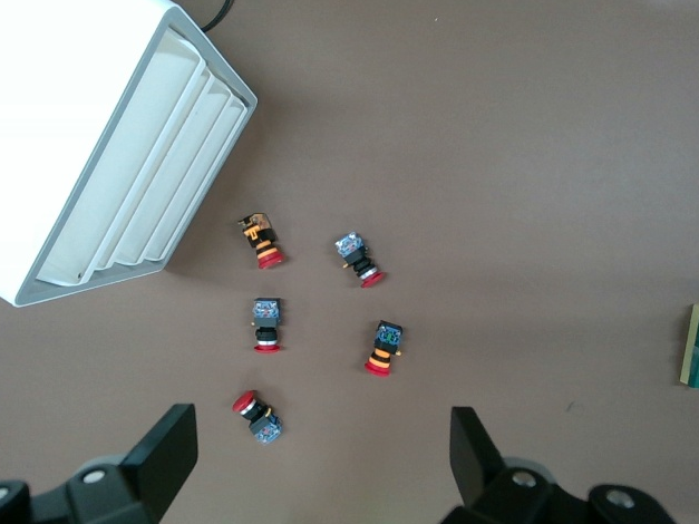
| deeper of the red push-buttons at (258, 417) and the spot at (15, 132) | the red push-buttons at (258, 417) |
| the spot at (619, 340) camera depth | 64 cm |
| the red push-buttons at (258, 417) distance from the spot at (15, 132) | 47 cm |
